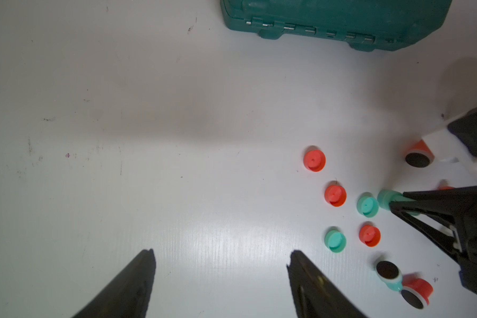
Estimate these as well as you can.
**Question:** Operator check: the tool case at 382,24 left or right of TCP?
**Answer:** right

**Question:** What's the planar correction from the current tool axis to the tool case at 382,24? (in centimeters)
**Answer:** 17.2 centimeters right / 12.2 centimeters up

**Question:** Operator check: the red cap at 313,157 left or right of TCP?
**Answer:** right

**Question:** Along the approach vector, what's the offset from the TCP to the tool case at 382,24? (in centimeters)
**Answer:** about 16.7 centimeters

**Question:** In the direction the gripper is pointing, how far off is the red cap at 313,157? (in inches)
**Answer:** about 5.7 inches

